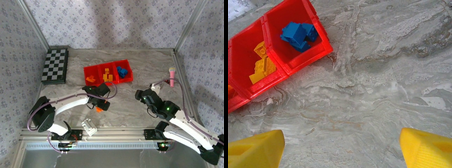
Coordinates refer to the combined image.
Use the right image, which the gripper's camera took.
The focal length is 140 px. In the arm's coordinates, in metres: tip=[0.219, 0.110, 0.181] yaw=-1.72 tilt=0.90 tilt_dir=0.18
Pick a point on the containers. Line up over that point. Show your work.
Containers: at (271, 42)
Where the gripper would land: (378, 138)
Gap right in the picture: about -0.193 m
Gap up in the picture: about 0.203 m
Picture right, in the arm's axes = (cos(yaw), sin(yaw)) = (cos(-1.72), sin(-1.72)) = (-0.149, -0.989)
Picture up, in the arm's axes = (-sin(yaw), cos(yaw)) = (0.989, -0.149)
Move = gap right * picture right + gap up * picture up = -0.193 * (-0.149, -0.989) + 0.203 * (0.989, -0.149) = (0.230, 0.161) m
Target = tip + move = (0.219, 0.110) + (0.230, 0.161) = (0.449, 0.271) m
Length of the move = sqrt(0.230^2 + 0.161^2) = 0.281 m
Lined up before the move (within 0.02 m)? 0.281 >= 0.02, so no
